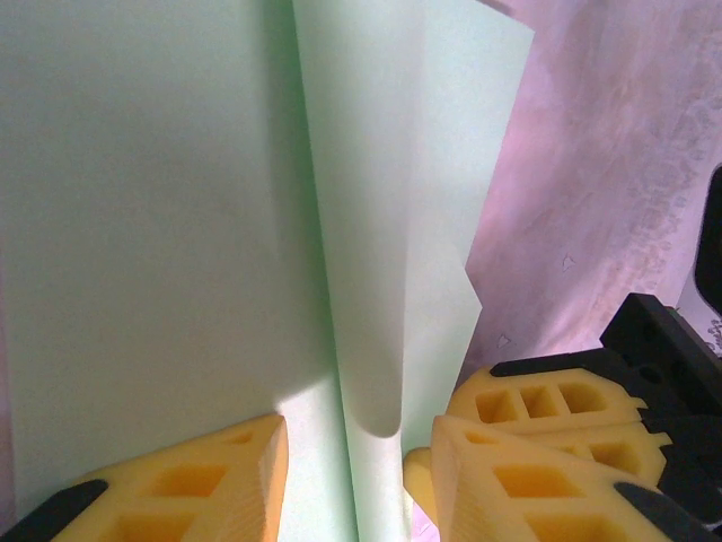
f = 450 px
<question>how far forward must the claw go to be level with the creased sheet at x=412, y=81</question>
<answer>Around 1.2 cm</answer>
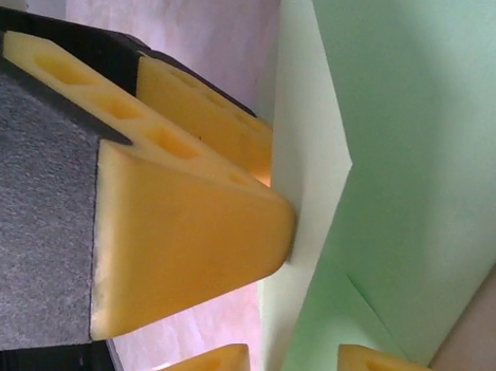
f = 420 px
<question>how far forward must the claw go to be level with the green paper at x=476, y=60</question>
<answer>Around 1.3 cm</answer>
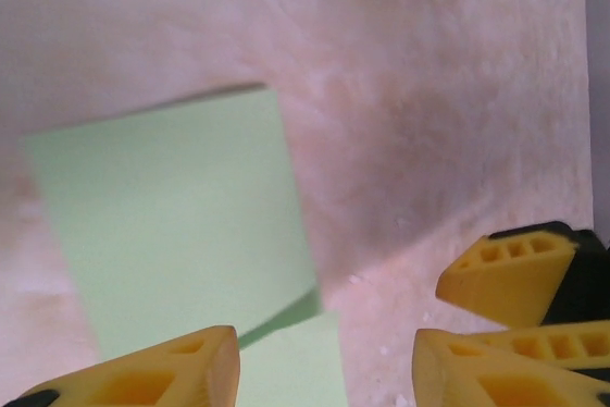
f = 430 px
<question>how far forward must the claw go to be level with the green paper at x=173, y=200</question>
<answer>Around 7.5 cm</answer>
